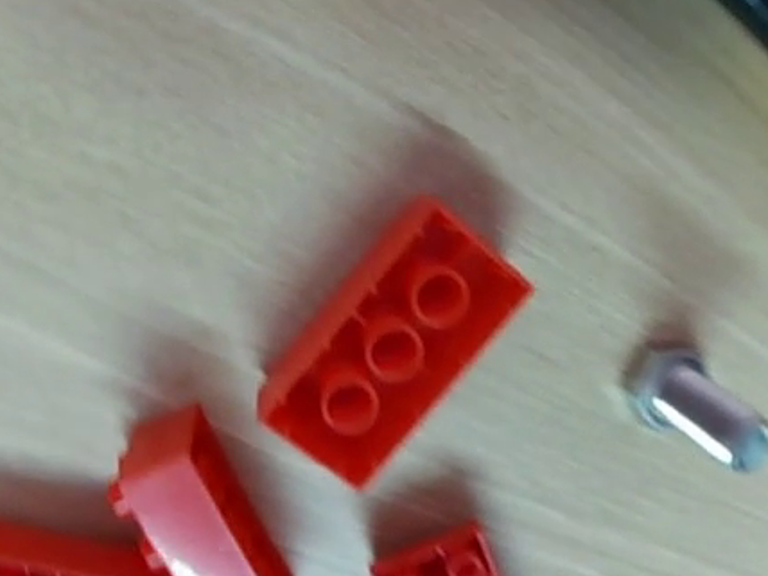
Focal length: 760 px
- Seen from the camera, does reaching the metal bolt @ <672, 392> from its left put the hand between the red lego @ <433, 295> and the metal bolt @ <672, 392>?
A. no B. yes
- B.
- So that the arms' paths don't cross, which object should the right-hand arm in the image handle, the red lego @ <433, 295> or the metal bolt @ <672, 392>?
A. the metal bolt B. the red lego
- A.
- In OpenGL-style texture coordinates with v = 0 at the bottom of the image, which has the smaller v, the red lego @ <433, 295> or the metal bolt @ <672, 392>?
A. the metal bolt B. the red lego
- A.
- For a loop over y counting up from 0 in top-left-origin pixel coordinates, which is reached first, the metal bolt @ <672, 392> or the red lego @ <433, 295>?
A. the metal bolt B. the red lego
- B.
